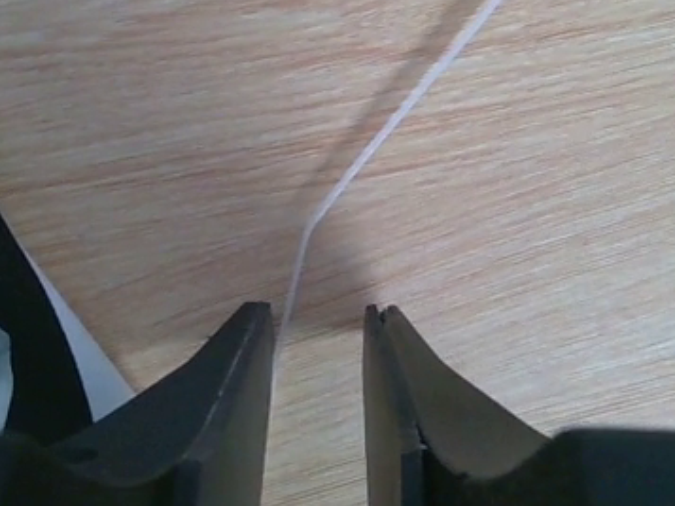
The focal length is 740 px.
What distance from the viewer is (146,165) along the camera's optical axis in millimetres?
143

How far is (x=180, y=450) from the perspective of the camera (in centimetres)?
7.5

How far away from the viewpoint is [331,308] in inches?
5.99

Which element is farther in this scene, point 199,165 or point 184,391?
point 199,165

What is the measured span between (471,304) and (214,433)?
0.09 meters

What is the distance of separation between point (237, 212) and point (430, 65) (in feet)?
0.16

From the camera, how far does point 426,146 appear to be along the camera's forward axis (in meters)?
0.15

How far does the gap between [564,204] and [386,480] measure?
8.1 cm

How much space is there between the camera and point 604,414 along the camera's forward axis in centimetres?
16.4

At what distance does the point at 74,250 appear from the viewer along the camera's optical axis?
144mm

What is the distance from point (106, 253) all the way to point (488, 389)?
84 millimetres

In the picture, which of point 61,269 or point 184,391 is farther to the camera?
point 61,269

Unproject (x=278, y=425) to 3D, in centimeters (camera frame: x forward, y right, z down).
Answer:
(15.6, -1.2, 3.6)

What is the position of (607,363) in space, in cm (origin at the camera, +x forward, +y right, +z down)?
(16.1, 5.8, 2.4)

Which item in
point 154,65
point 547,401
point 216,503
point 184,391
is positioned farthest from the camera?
point 547,401

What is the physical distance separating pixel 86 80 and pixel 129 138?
0.53 inches

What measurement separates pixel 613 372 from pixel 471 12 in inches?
3.23

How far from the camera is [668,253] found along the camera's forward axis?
0.16 metres

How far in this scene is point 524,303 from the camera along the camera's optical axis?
157 mm

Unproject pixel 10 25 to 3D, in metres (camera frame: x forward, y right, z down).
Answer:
(0.135, -0.061, -0.043)

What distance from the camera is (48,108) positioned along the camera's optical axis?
13.9cm

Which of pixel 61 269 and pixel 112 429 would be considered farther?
pixel 61 269

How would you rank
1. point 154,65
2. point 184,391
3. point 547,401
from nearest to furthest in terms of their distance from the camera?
point 184,391, point 154,65, point 547,401
